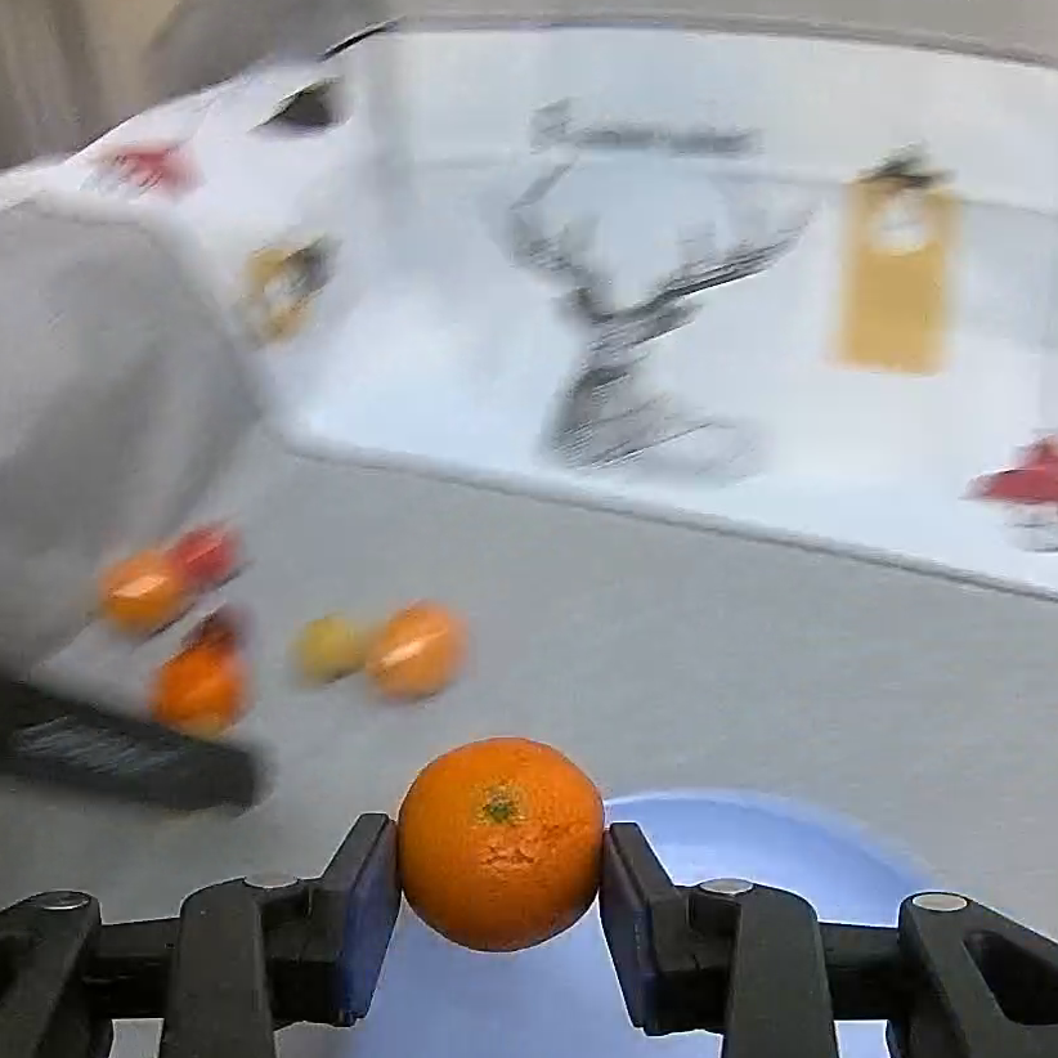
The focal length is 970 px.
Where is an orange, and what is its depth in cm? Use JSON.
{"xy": [498, 832], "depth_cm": 13.7}
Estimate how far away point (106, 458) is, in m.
0.45
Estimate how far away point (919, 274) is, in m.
0.48
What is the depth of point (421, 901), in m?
0.14
